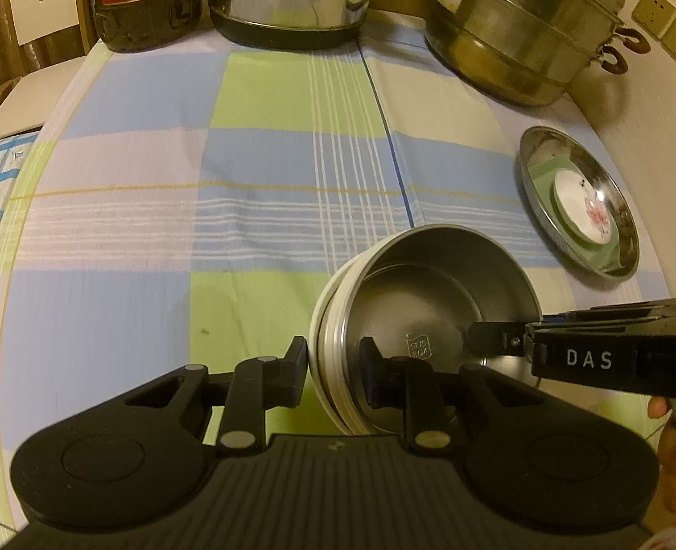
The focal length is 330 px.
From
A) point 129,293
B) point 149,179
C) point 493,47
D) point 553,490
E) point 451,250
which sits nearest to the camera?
point 553,490

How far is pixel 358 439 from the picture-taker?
6.2 cm

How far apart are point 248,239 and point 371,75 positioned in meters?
0.270

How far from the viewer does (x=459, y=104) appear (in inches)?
14.29

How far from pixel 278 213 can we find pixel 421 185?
134 millimetres

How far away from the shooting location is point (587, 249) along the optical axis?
0.986 feet

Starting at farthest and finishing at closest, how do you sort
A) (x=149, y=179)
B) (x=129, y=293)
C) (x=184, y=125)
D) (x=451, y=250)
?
(x=184, y=125), (x=149, y=179), (x=129, y=293), (x=451, y=250)

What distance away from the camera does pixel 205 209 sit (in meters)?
0.240

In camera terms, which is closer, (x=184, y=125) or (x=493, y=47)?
(x=184, y=125)

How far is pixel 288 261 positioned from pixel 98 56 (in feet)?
1.351

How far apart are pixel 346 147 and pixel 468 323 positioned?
197 mm

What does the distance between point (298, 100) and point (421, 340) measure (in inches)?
10.58

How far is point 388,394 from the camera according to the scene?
98 mm

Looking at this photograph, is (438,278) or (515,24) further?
(515,24)

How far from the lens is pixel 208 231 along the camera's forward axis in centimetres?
23.3

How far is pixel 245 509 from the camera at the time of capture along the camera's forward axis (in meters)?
0.042

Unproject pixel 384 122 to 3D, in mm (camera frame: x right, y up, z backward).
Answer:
(49, 160, -321)

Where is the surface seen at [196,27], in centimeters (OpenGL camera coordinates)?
(-20.0, 34.5, -33.9)

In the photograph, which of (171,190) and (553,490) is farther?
(171,190)

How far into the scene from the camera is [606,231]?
30.3cm

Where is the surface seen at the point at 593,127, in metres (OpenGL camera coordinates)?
(0.500, 0.283, -0.457)

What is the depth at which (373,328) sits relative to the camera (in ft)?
0.569

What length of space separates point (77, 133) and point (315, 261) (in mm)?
285
